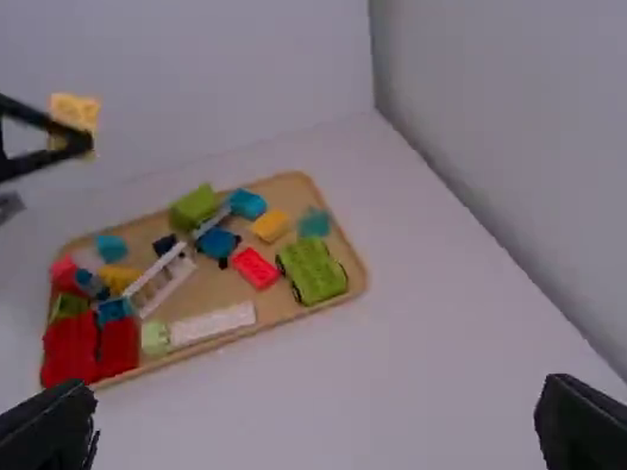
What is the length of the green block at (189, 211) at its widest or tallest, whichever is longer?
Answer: 6.8 centimetres
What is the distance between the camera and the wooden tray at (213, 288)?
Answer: 57.2 centimetres
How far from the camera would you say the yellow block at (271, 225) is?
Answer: 61.6 centimetres
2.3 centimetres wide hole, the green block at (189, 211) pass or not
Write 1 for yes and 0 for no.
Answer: 0
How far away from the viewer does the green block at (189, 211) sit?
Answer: 60.6 centimetres
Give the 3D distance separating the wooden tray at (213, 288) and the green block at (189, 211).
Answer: 10.9 centimetres
